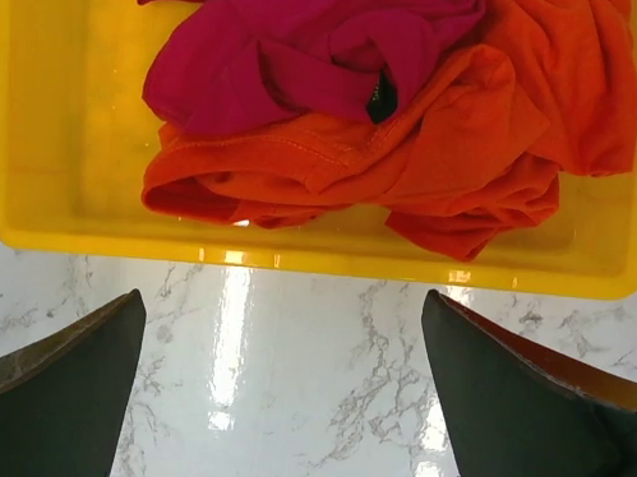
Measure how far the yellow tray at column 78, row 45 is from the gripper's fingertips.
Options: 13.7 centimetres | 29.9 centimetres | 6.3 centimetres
29.9 centimetres
